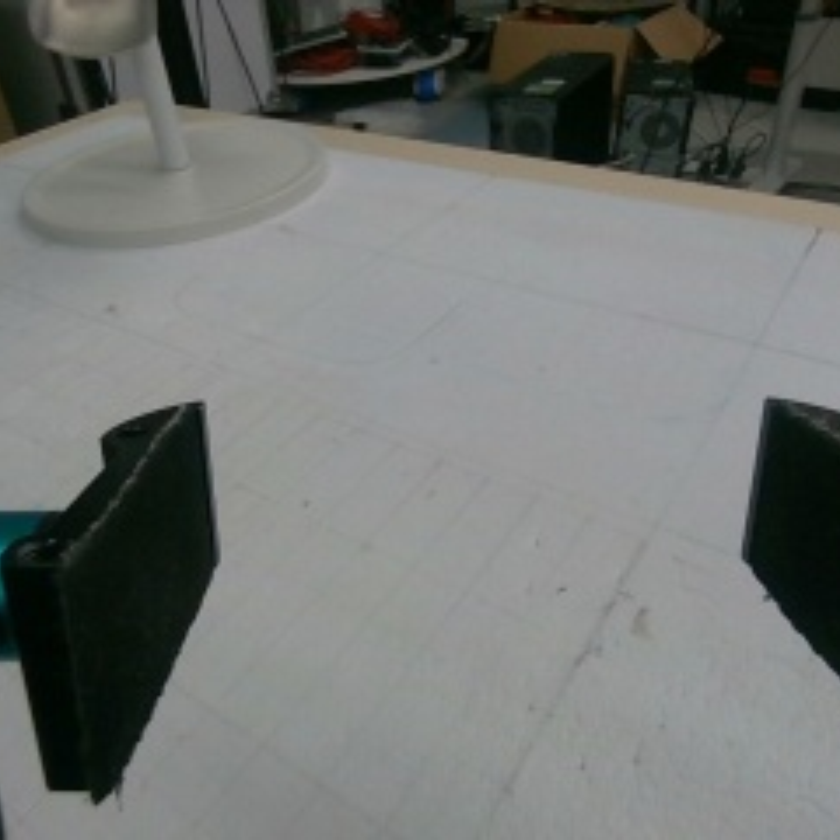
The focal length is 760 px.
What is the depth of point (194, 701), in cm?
21.3
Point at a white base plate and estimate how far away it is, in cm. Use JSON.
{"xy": [106, 201], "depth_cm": 49.1}
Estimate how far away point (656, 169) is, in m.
1.714
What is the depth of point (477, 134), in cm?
255.2
